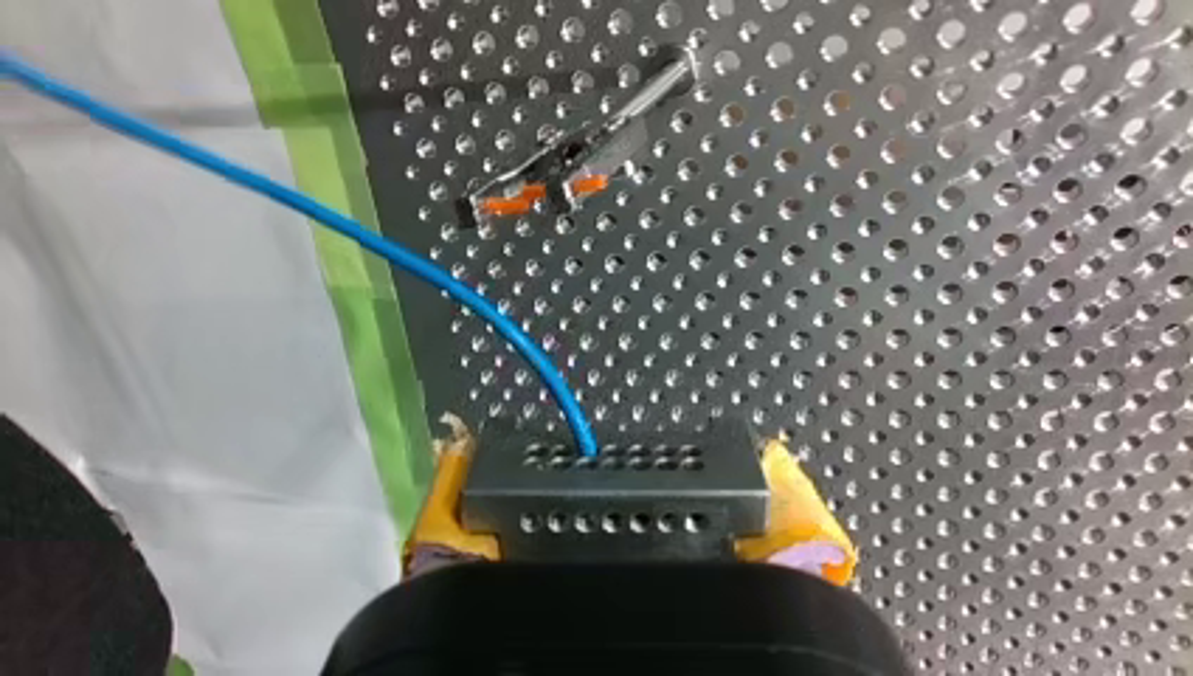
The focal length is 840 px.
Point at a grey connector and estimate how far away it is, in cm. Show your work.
Location: (614, 474)
Edges: (462, 490), (766, 490)
Size in pixels = 766 - 462 = 304 px
Actual size ≈ 4.0 cm
Depth = focal length * actual size / size in pixels = 840 * 4.0 / 304 = 11.1 cm
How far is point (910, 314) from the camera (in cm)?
35.4
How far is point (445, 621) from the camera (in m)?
0.080
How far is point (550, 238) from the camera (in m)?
0.388
